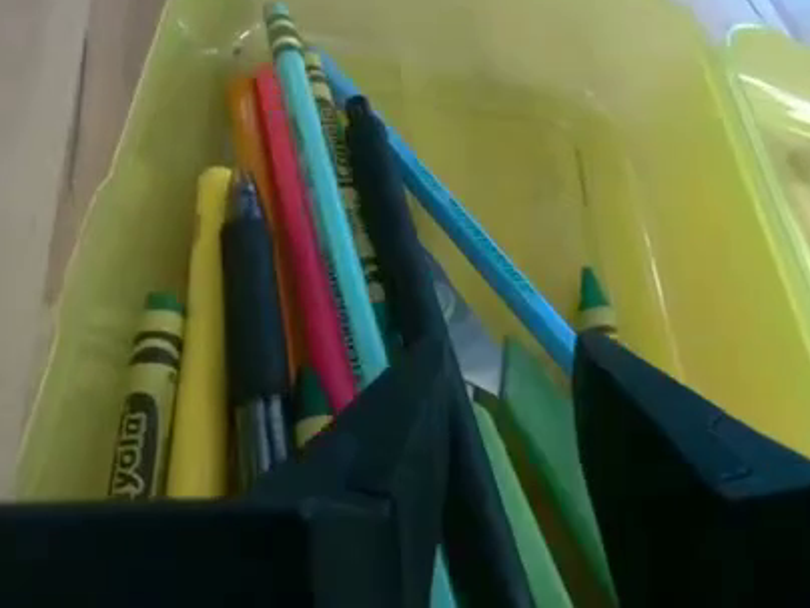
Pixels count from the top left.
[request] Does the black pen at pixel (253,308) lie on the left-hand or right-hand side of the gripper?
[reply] The black pen at pixel (253,308)? left.
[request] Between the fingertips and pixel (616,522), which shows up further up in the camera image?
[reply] In the camera image, the fingertips appear further up.
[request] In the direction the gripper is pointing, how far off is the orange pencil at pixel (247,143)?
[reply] 6 centimeters ahead.
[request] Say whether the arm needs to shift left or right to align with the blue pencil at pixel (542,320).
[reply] It's right for the blue pencil at pixel (542,320).
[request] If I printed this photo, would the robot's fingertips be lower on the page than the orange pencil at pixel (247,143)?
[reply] Yes.
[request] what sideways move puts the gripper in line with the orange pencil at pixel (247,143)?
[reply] 6 centimeters to the left or so.
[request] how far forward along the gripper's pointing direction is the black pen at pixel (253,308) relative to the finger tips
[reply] About 2 centimeters.
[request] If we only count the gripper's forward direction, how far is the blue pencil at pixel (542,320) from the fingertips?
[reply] 3 centimeters from the fingertips.
